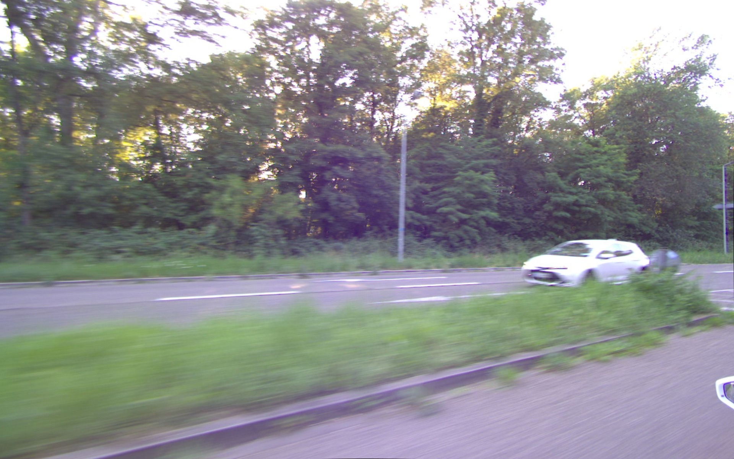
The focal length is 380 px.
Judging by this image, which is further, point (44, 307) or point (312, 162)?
point (312, 162)

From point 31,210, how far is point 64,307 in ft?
53.1

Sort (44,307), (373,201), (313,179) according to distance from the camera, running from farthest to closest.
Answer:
(373,201) > (313,179) > (44,307)

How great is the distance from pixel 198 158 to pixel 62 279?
1024 cm

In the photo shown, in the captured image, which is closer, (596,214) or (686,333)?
(686,333)

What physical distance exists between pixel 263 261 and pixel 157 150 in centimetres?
1028

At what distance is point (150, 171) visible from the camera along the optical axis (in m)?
19.4

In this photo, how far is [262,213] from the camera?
17.9 m

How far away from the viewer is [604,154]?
3013 cm

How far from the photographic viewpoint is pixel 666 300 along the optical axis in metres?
6.85

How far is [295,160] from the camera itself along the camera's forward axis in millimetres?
19609

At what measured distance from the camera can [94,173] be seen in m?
16.7

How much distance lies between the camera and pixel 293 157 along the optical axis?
63.2ft

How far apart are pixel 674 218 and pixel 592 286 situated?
39.4 metres

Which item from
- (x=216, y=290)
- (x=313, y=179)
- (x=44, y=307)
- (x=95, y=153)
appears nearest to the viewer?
(x=44, y=307)

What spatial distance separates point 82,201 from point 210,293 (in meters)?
11.9

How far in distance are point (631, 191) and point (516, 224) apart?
1592 centimetres

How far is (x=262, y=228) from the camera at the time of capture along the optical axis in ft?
57.2

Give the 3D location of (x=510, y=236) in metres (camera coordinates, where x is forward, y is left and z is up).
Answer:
(27.13, -10.14, -0.27)

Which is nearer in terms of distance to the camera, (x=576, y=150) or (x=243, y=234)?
(x=243, y=234)

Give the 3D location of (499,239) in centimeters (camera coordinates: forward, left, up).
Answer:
(2665, -916, -50)

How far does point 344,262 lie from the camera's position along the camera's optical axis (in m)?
14.5

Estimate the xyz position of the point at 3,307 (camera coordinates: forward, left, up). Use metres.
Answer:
(6.75, 6.57, -1.29)
